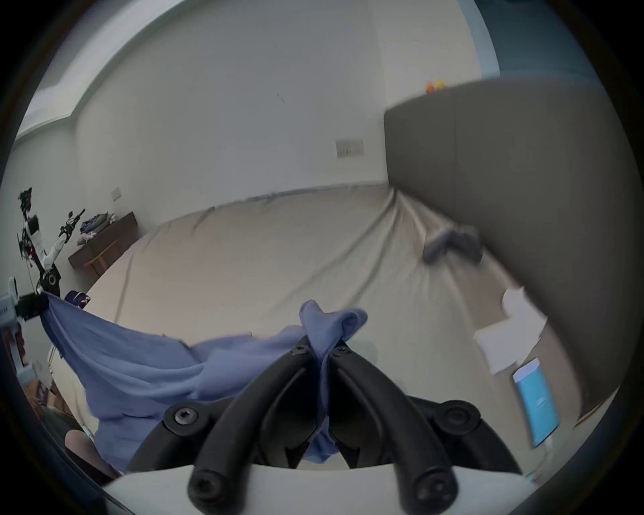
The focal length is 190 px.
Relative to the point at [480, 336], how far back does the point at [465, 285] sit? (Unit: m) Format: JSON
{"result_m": 0.114}
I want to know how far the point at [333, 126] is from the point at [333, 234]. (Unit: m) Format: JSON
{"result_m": 0.848}
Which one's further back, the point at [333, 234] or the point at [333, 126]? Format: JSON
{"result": "point at [333, 126]"}
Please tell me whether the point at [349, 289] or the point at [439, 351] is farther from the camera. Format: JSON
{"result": "point at [349, 289]"}
